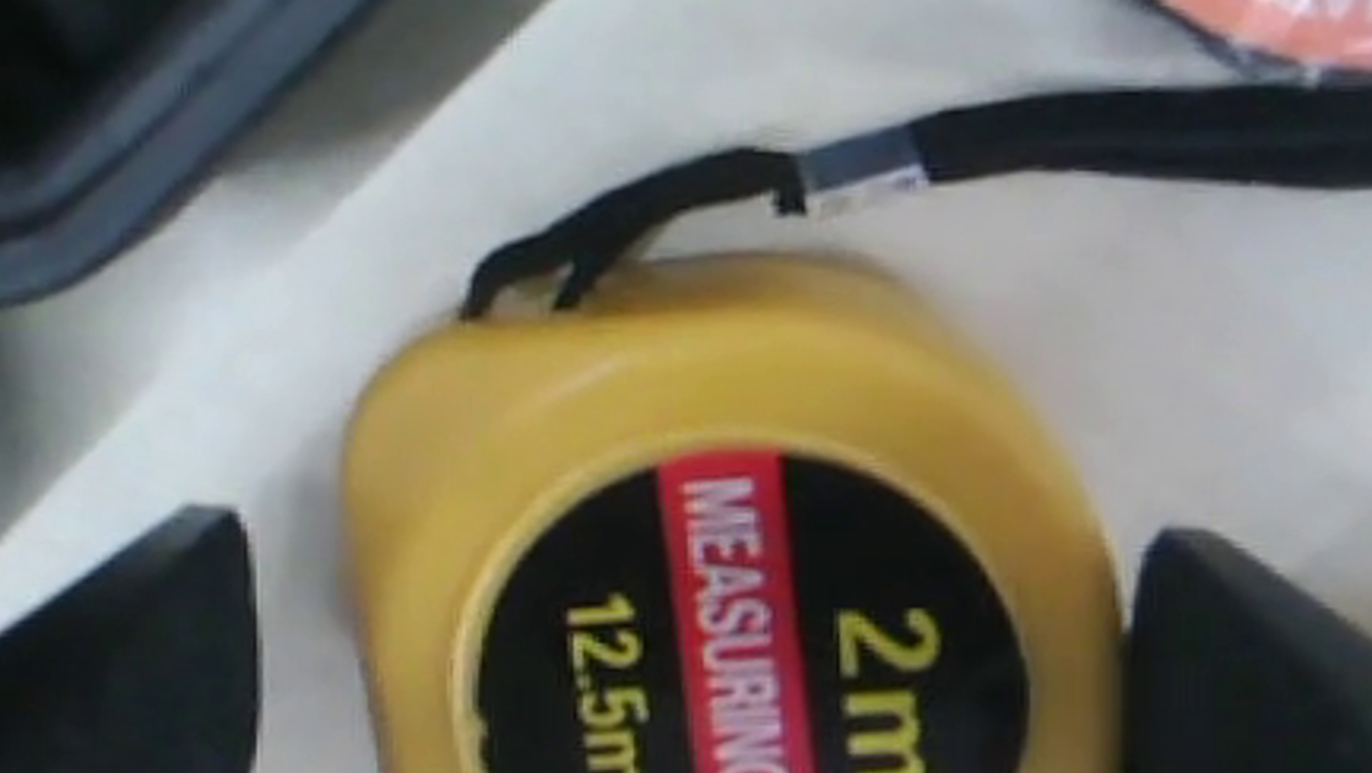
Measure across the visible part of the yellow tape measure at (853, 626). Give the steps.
True span ≈ 5.5 cm
Endpoints: (374, 693), (1115, 591)
Apparent span = √((1115 − 374)² + (693 − 591)²) = 748 px
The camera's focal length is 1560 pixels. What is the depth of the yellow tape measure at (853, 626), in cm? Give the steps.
Depth = focal length × true span ÷ apparent span = 1560 × 5.5 ÷ 748 = 11.5 cm
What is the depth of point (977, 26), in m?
0.122
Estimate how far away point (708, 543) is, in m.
0.113
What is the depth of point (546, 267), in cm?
12.4
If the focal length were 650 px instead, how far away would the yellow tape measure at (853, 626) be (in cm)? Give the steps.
Depth = focal length × true span ÷ apparent span = 650 × 5.5 ÷ 748 = 4.8 cm
